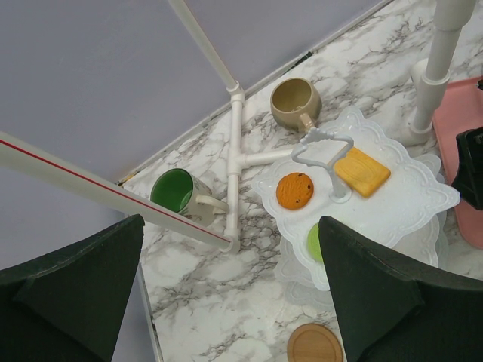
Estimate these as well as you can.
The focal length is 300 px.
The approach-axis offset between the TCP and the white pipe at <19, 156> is 7.8 cm.
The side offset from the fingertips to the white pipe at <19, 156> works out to 16.4 cm to the left.
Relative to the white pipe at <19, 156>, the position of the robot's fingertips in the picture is lower.
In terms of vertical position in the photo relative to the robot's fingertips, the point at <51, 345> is further down.
